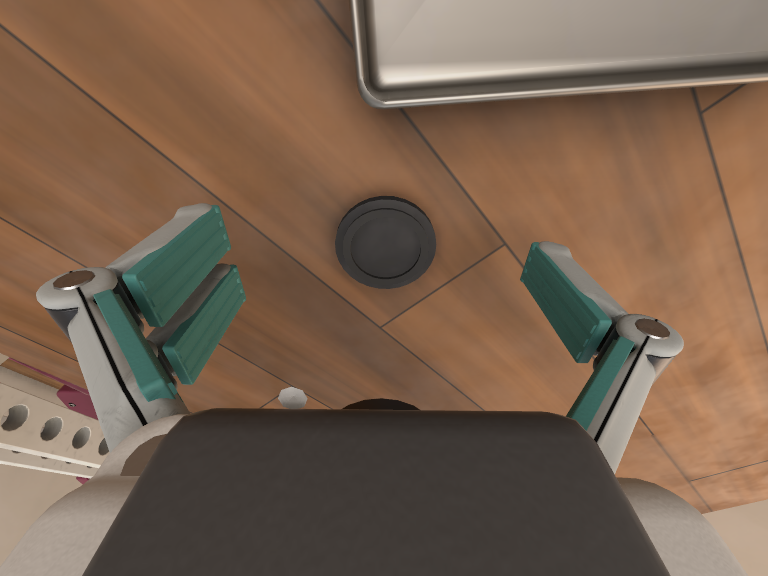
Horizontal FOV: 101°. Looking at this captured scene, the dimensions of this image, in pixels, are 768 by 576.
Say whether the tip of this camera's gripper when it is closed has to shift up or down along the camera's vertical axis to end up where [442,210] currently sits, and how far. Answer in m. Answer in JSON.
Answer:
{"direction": "up", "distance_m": 0.026}

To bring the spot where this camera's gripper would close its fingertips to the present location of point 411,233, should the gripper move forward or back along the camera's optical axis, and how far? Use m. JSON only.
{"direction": "forward", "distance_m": 0.026}

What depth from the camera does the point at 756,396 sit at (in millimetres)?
245

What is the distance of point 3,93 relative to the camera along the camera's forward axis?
128 mm

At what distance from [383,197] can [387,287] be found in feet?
0.167

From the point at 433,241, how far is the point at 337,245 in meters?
0.049

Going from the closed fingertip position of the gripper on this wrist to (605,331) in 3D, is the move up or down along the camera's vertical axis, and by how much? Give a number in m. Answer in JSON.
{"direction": "down", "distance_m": 0.025}

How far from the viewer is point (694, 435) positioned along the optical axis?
27.9 centimetres

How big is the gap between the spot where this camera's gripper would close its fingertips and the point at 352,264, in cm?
3.8

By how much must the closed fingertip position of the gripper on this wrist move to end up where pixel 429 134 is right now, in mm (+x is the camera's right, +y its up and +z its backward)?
(21, 53, -4)

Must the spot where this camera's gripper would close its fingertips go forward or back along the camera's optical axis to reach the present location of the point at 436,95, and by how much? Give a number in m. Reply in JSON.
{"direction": "back", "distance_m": 0.028}

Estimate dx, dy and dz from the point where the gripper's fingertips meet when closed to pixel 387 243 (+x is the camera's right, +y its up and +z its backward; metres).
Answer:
(0.003, 0.010, -0.030)

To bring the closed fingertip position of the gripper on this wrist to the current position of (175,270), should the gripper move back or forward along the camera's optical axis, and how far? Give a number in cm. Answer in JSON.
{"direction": "back", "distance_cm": 3.7}

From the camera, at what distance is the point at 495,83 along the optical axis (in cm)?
11.9

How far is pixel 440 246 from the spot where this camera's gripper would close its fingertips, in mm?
49

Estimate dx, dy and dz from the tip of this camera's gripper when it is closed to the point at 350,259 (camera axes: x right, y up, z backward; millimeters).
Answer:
(-16, 2, -33)

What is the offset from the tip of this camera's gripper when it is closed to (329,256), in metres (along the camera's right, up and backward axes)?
(-0.028, 0.005, -0.040)

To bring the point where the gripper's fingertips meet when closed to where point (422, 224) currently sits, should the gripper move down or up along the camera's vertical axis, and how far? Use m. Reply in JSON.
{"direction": "up", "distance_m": 0.019}

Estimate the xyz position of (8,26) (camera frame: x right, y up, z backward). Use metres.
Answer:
(-0.136, 0.095, -0.115)

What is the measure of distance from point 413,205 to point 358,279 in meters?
0.050
